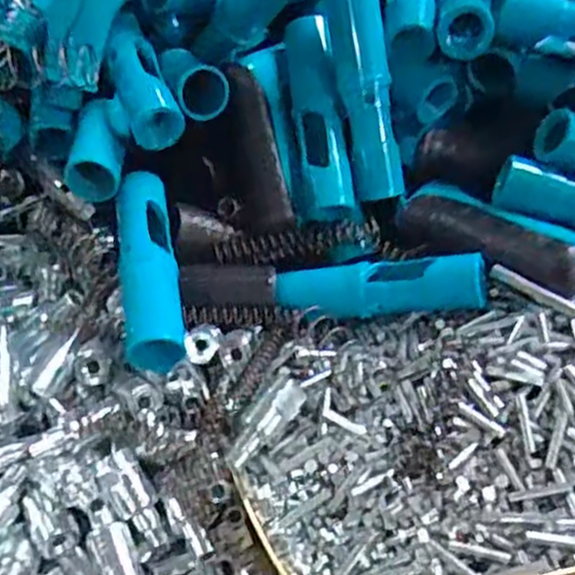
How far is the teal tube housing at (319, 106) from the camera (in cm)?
42.6
